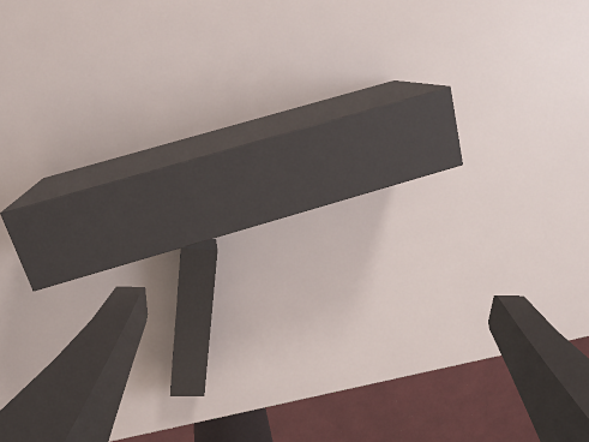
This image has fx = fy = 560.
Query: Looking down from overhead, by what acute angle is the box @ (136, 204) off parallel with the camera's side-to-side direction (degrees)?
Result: about 14 deg
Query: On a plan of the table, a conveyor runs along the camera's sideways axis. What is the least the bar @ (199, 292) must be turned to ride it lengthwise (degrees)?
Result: about 83 deg
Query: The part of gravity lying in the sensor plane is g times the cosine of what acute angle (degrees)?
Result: about 71 deg
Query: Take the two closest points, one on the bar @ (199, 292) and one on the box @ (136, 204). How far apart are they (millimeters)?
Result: about 21 millimeters
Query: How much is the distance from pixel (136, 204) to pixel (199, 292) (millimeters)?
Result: about 109 millimeters
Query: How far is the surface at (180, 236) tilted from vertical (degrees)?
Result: about 90 deg
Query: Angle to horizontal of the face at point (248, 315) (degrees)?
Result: about 0 deg
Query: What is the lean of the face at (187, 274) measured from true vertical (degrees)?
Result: about 90 deg
